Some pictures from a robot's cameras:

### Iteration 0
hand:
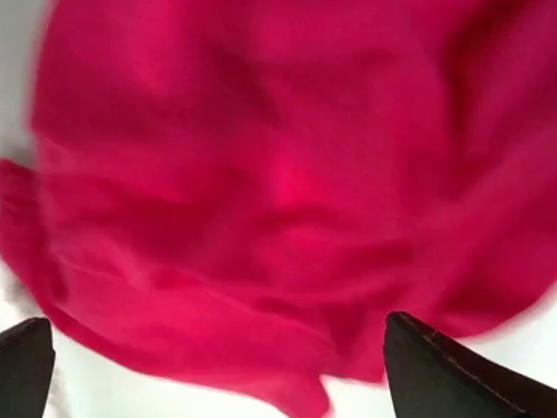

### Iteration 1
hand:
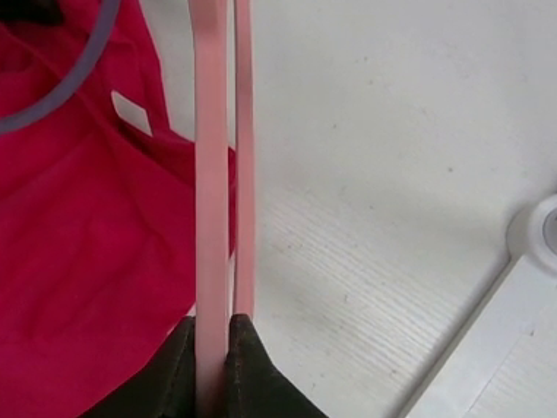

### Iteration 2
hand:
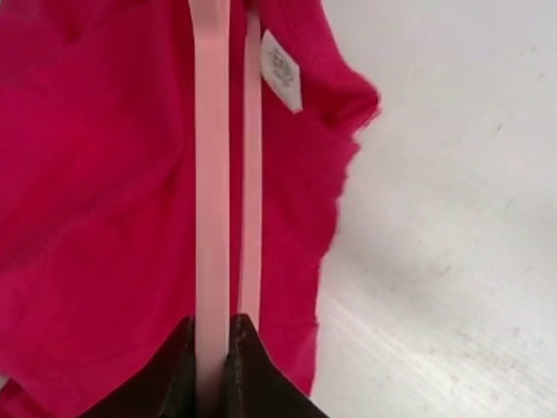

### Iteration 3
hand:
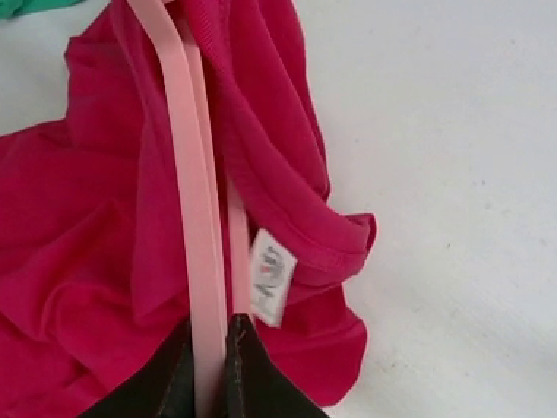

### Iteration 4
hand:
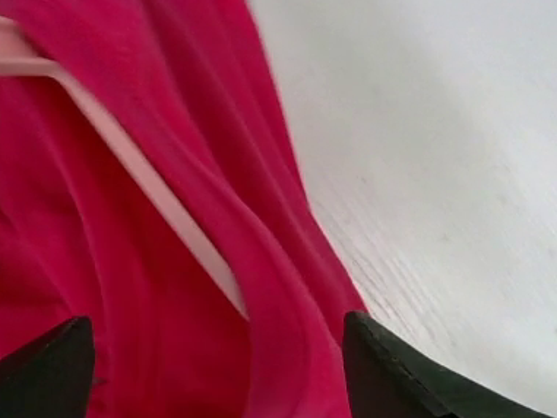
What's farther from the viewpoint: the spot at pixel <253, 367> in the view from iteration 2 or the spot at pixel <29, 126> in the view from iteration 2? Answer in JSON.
{"estimate": "spot at pixel <29, 126> in the view from iteration 2"}
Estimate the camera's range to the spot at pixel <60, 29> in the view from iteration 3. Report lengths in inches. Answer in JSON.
{"estimate_in": 18.0}
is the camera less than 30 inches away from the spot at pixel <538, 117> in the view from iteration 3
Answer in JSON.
{"estimate": true}
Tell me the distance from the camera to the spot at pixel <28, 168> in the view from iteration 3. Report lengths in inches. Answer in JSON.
{"estimate_in": 14.7}
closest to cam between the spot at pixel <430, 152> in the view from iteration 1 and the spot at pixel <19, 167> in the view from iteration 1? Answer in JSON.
{"estimate": "spot at pixel <19, 167> in the view from iteration 1"}
